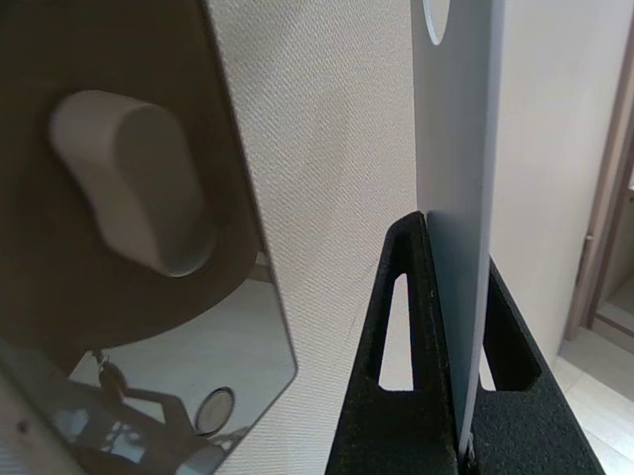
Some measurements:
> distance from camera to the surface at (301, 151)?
The depth of the surface at (301, 151) is 9.4 in.
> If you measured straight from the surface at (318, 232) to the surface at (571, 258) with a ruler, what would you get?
distance from the surface at (318, 232) to the surface at (571, 258) is roughly 30.3 in
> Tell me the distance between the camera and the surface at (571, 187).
The surface at (571, 187) has a depth from the camera of 28.2 in.
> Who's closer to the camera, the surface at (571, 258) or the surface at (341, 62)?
Out of the surface at (571, 258) and the surface at (341, 62), closest to the camera is the surface at (341, 62).
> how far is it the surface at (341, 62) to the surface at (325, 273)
The surface at (341, 62) and the surface at (325, 273) sit about 4.2 in from each other.
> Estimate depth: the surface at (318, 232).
The estimated depth of the surface at (318, 232) from the camera is 10.5 in.
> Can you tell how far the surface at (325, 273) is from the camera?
In camera coordinates, the surface at (325, 273) has a depth of 11.2 in.
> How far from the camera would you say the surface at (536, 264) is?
The camera sees the surface at (536, 264) at a depth of 26.9 in.
